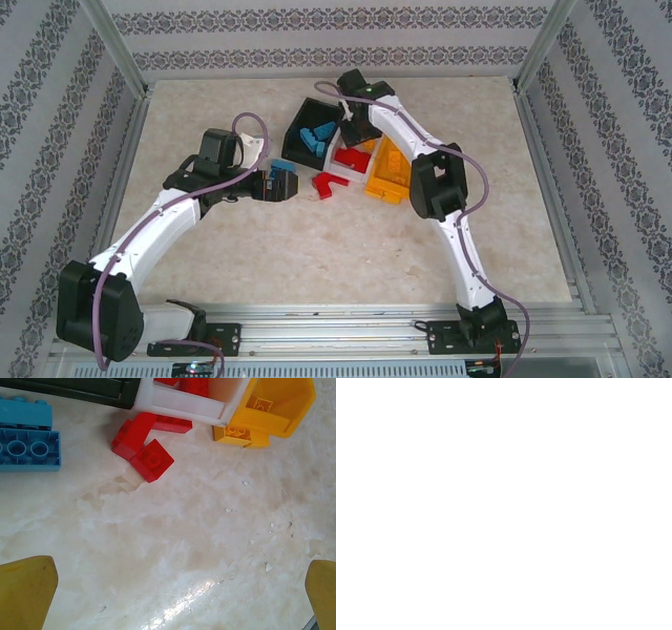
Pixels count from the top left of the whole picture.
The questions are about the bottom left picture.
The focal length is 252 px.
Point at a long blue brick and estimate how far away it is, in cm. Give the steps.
Location: (18, 432)
Edges: (20, 429), (20, 470)
Apparent size = 470 - 429 = 41 px
Actual size ≈ 3.3 cm
Distance = focal length × actual size / apparent size = 252 × 3.3 / 41 = 20.3 cm
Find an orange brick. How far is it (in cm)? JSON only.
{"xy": [241, 434], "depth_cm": 33.3}
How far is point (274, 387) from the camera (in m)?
0.372
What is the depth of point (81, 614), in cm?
21.5
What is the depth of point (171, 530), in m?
0.274
